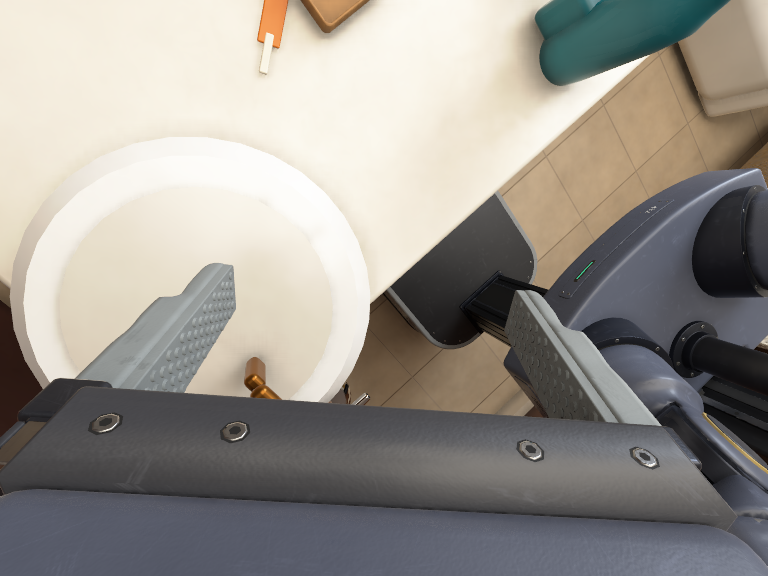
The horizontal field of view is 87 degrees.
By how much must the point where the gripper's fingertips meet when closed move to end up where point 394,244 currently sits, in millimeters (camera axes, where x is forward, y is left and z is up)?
(408, -18, 66)

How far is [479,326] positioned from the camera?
133.7 centimetres

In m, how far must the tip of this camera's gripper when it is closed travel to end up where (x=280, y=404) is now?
0.092

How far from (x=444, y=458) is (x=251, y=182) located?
39.8cm

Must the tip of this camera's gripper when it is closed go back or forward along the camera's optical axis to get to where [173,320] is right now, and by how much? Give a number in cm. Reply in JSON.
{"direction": "back", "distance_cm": 4.7}

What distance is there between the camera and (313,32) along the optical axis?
491mm

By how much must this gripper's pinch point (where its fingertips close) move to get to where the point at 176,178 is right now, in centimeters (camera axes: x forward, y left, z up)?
(22.9, 19.7, 11.0)

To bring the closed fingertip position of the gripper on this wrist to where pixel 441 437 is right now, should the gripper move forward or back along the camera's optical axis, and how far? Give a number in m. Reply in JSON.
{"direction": "back", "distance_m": 0.093}

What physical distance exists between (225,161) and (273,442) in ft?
1.289

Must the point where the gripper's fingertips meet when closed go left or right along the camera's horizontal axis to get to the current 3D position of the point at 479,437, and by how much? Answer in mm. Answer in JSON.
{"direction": "right", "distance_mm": 21}

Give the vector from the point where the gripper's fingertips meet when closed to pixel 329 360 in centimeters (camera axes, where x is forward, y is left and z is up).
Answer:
(30.9, 6.0, -8.0)

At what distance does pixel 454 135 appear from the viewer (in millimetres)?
565

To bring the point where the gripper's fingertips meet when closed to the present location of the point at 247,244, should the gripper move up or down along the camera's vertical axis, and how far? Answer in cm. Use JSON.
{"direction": "up", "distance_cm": 4.9}

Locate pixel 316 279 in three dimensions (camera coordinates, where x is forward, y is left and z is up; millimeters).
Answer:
(444, 74, 9)

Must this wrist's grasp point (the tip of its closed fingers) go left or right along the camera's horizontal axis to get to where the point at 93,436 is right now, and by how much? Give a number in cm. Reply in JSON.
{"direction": "left", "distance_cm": 4.2}

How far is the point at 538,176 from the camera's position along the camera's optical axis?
5.225 feet

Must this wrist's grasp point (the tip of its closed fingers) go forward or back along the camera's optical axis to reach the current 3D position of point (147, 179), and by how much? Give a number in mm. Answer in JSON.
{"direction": "forward", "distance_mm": 222}

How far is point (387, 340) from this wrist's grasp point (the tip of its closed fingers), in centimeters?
140.2

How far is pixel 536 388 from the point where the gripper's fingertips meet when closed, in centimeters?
6.8

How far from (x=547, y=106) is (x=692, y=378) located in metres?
0.474
